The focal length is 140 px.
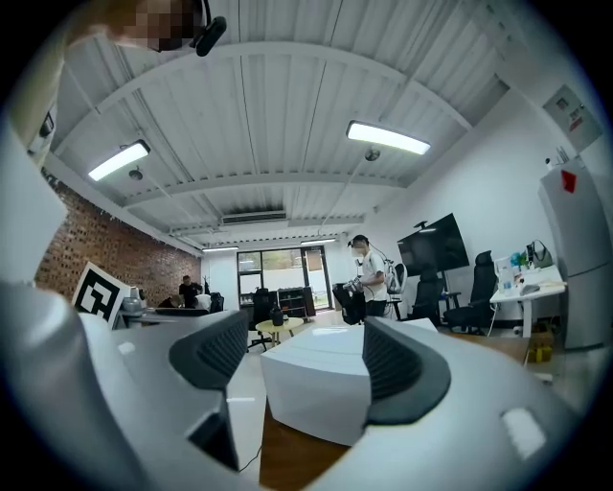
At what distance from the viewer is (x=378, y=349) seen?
60 millimetres
